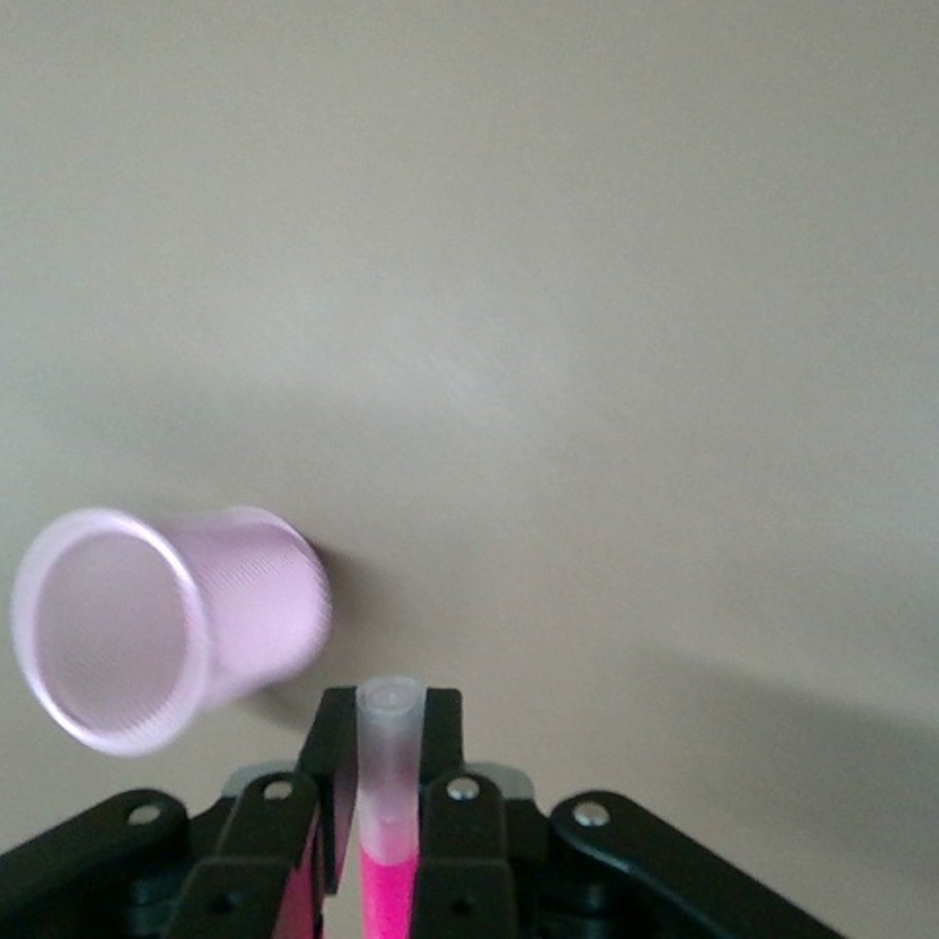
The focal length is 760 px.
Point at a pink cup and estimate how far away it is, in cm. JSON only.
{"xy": [147, 626], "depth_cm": 36.0}
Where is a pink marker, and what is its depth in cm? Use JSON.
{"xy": [390, 703], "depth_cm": 14.9}
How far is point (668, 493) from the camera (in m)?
0.308
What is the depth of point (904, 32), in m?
0.276
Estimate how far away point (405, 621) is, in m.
0.348
